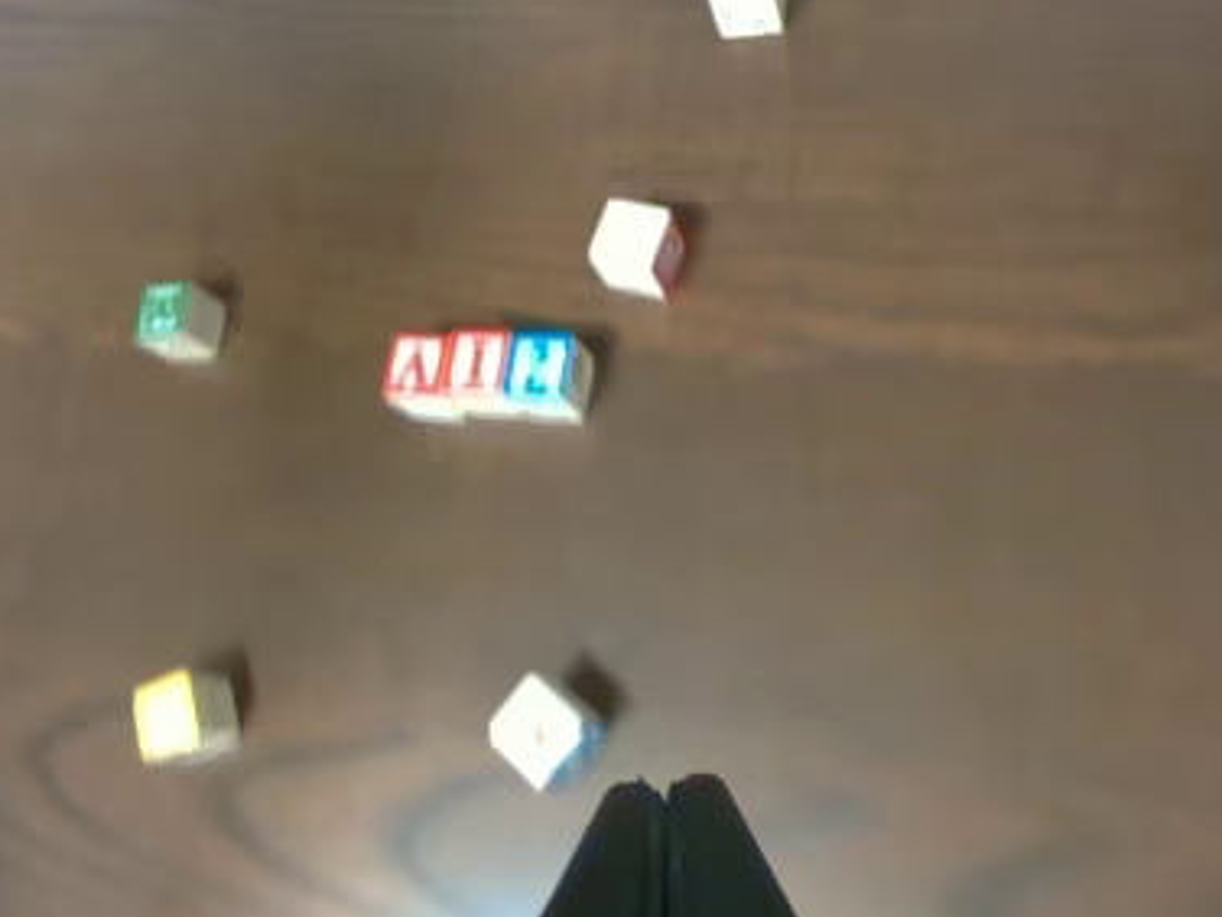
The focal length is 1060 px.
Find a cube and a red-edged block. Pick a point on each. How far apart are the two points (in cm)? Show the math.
Cube: at (180, 330), depth ~ 53.2 cm
Red-edged block: at (417, 362), depth ~ 48.2 cm
Offset across the image ~ 13.4 cm
Depth offset = 53.2 - 48.2 = 5.0 cm
Straight-line distance = sqrt(offset across the image**2 + depth offset**2) = sqrt(13.4**2 + 5.0**2) = 14.3 cm
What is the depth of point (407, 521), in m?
0.495
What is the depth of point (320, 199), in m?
0.566
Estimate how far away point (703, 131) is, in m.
0.509
